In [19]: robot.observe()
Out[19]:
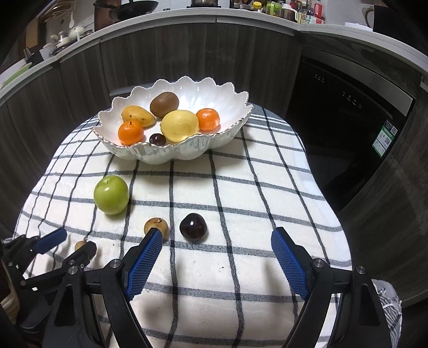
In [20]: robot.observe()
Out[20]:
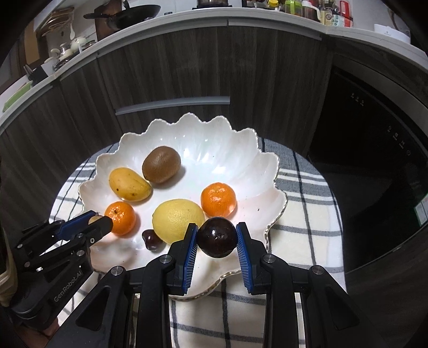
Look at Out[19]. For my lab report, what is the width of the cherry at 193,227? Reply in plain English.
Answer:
Somewhere near 1.1 inches.
